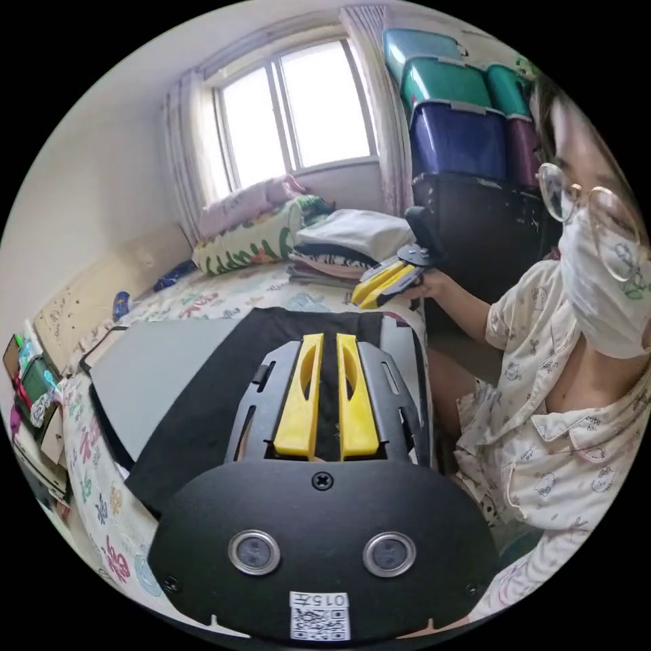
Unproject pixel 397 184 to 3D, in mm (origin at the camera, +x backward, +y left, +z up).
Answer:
(-1564, -698, 1543)

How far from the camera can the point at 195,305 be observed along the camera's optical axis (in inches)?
51.72

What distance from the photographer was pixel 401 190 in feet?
5.20

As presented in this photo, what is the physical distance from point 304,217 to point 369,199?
1016 mm

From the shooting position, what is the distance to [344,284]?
3.558 feet

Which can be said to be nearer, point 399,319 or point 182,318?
point 399,319

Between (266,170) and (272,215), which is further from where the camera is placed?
(266,170)

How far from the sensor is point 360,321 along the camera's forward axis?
776 mm

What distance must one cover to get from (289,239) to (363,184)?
1278mm

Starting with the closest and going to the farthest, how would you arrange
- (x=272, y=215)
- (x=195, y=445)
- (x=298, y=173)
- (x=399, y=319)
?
(x=195, y=445)
(x=399, y=319)
(x=272, y=215)
(x=298, y=173)

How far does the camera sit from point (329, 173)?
1.92 m

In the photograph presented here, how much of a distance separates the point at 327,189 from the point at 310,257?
1599mm

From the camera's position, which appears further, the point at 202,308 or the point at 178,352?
the point at 202,308

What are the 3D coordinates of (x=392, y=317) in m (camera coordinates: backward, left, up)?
(-0.794, -0.270, 0.068)

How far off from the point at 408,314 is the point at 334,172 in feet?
7.26

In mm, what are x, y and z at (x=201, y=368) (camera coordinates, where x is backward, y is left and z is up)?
(-689, 540, -149)

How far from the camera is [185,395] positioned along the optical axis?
58.4 centimetres

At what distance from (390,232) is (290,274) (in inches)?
28.40

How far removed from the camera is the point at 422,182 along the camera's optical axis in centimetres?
103.7

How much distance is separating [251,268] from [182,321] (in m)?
0.96

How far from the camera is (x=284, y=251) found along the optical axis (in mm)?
1628

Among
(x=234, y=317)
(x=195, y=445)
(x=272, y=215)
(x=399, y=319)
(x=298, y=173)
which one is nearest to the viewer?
(x=195, y=445)

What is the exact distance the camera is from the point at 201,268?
2.04m
